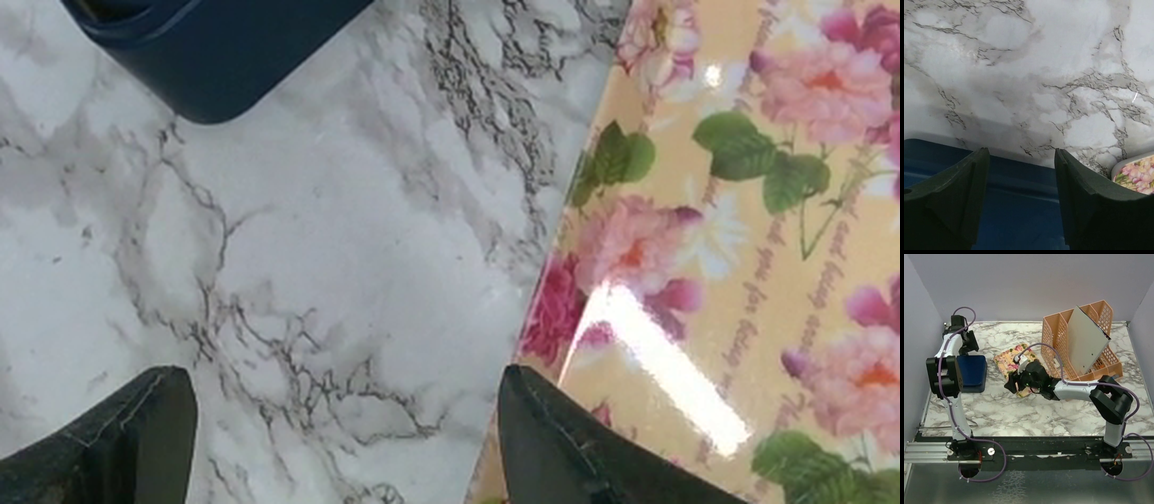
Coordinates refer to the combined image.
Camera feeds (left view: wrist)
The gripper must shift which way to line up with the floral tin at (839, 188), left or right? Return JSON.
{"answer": "right"}
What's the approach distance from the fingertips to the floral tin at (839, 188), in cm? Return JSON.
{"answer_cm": 7.6}
